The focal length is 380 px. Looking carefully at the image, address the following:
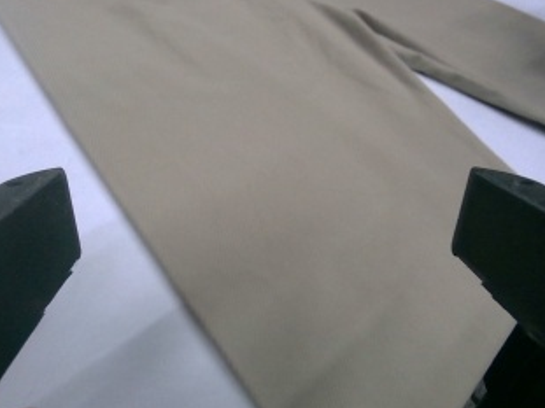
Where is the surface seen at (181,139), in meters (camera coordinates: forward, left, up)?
(0.163, 0.040, 0.028)

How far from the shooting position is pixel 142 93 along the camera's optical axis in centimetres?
17.7

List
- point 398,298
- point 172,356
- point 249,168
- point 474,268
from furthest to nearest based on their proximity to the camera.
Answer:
1. point 249,168
2. point 398,298
3. point 172,356
4. point 474,268

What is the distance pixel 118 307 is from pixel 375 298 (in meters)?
0.085

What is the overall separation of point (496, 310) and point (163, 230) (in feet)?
0.402

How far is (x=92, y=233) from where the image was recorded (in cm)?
12.7

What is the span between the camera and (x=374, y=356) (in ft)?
0.397

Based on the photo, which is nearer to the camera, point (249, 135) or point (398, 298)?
point (398, 298)

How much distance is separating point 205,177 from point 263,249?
39 millimetres

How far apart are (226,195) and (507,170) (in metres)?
0.140

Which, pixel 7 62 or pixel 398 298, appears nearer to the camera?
pixel 398 298

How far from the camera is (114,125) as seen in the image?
6.33 inches

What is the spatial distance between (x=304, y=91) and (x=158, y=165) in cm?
9.2

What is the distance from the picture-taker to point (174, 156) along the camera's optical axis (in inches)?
6.15

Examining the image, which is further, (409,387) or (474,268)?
(409,387)

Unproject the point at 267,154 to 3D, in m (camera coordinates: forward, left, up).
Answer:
(0.167, 0.003, 0.021)

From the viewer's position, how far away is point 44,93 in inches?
6.53

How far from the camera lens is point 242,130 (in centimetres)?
17.5

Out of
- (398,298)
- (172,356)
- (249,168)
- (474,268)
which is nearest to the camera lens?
(474,268)

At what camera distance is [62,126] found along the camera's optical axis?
0.155m

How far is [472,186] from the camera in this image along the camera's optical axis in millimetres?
85

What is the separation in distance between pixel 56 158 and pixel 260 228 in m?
0.085

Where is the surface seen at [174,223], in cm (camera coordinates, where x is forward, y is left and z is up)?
(13.6, 3.6, -0.7)
